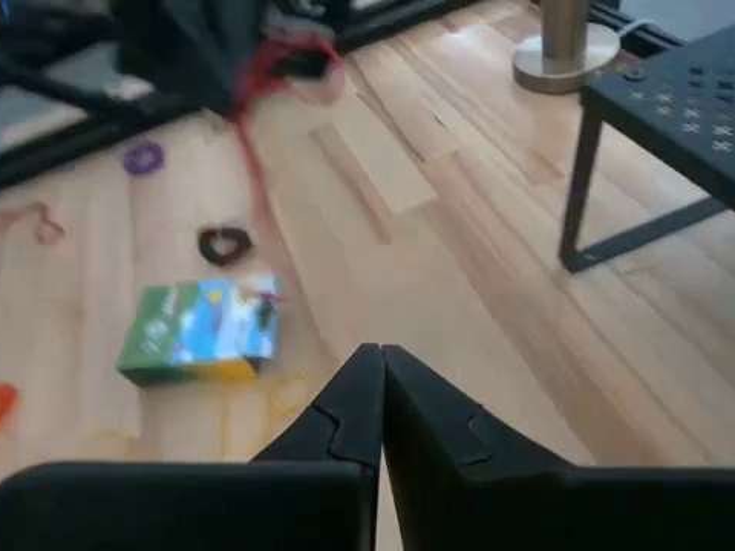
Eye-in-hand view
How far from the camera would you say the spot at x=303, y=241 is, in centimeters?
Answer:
42.0 centimeters
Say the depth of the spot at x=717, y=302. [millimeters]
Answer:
313 millimeters
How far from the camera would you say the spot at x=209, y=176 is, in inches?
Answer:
20.1 inches
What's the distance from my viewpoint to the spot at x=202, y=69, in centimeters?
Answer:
20.0 centimeters
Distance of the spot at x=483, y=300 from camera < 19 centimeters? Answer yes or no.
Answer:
no
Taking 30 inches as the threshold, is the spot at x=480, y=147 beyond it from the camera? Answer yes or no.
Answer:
no
